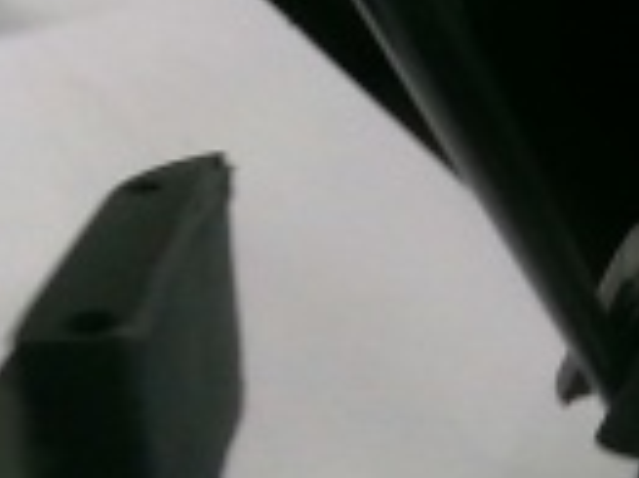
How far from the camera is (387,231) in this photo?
445 mm

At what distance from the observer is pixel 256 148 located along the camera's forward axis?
16.60 inches

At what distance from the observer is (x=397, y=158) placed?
51.7 centimetres

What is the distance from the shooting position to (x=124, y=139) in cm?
36.1

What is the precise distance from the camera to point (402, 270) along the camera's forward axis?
42.8 centimetres

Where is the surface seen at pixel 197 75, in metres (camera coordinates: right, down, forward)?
(-0.047, -0.064, 0.433)

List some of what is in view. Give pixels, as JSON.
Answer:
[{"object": "rod", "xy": [421, 51]}]

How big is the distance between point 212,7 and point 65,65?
140 mm

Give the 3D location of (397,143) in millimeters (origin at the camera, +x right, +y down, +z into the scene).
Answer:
(40, -47, 533)

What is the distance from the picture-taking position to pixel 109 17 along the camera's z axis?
16.47 inches

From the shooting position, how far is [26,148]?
321 millimetres

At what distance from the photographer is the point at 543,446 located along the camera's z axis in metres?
0.398

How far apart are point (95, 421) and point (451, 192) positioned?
46.2 centimetres
